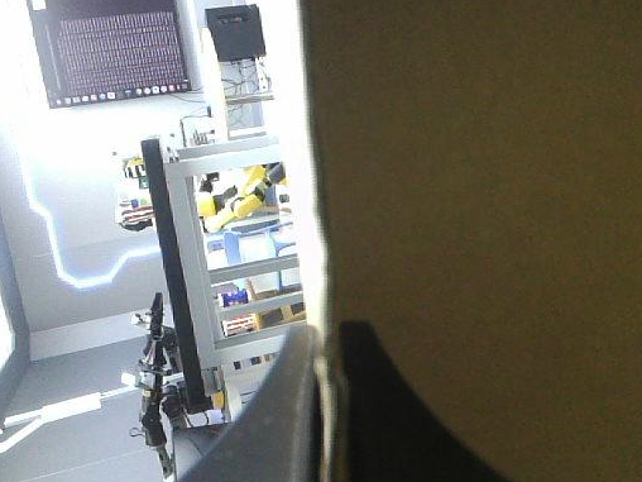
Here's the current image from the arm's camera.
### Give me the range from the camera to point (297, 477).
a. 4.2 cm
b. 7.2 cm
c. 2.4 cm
b

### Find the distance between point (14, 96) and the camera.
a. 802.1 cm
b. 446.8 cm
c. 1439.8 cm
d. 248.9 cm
b

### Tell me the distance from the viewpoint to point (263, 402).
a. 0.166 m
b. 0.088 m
b

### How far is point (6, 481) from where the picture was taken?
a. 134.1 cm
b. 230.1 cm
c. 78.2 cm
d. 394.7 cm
d

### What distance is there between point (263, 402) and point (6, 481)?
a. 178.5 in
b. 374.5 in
a

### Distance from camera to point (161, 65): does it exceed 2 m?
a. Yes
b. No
a

